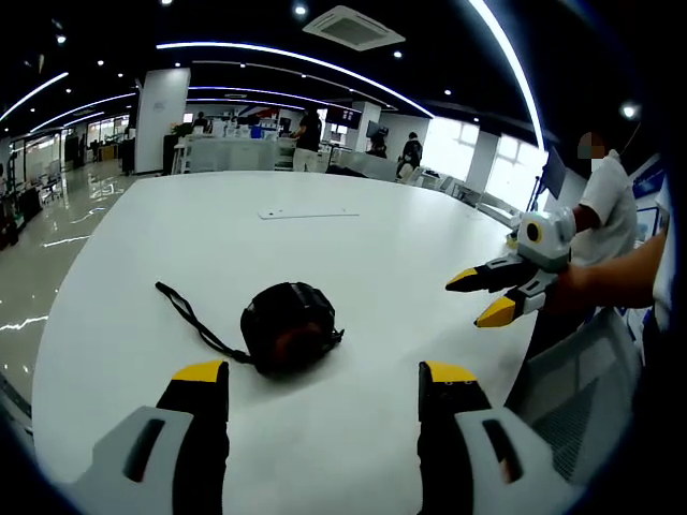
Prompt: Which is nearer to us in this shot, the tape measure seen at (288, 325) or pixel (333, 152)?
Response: tape measure seen at (288, 325)

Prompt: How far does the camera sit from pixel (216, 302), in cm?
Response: 26.4

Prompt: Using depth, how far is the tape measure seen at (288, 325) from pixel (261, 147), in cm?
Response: 111.2

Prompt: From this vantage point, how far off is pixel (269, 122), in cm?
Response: 537.2

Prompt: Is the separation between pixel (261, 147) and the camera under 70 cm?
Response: no

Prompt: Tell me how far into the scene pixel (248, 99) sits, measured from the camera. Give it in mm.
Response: 5213

